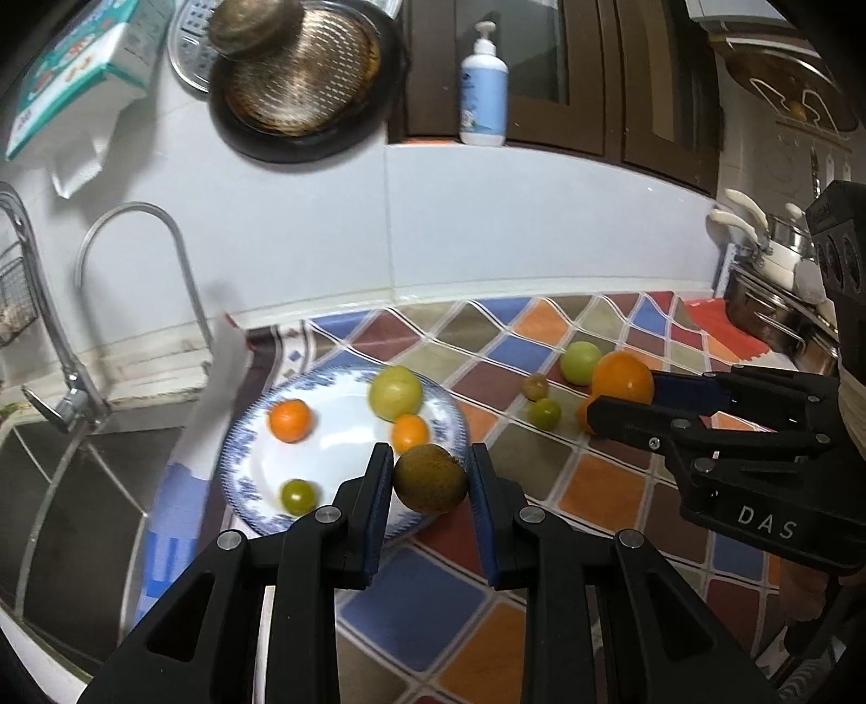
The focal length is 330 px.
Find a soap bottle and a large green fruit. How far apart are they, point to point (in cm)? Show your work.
Soap bottle: at (484, 87), depth ≈ 30.1 cm
Large green fruit: at (394, 392), depth ≈ 28.7 cm
Gap in the image plane ≈ 38.3 cm
Depth gap = 30.1 − 28.7 = 1.4 cm
Total distance = √(gap in the image plane² + depth gap²) = √(38.3² + 1.4²) = 38.3 cm
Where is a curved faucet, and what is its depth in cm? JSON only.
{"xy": [187, 269], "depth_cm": 26.2}
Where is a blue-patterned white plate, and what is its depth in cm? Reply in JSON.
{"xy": [237, 433], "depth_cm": 27.8}
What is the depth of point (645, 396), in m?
0.134
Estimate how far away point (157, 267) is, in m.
0.325
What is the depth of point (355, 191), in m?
0.349
